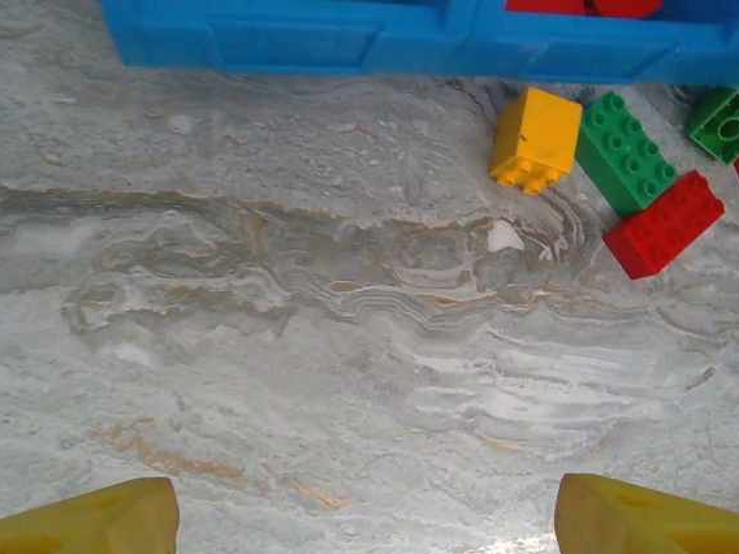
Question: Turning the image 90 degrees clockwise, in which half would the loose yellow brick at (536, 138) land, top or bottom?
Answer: Bottom.

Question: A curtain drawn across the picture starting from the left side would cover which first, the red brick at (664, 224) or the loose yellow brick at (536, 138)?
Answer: The loose yellow brick.

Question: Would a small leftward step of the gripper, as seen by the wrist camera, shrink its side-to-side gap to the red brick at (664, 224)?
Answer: No.

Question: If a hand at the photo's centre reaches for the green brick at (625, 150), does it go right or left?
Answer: Right.

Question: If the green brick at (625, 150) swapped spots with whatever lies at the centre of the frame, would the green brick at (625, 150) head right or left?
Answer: Left.

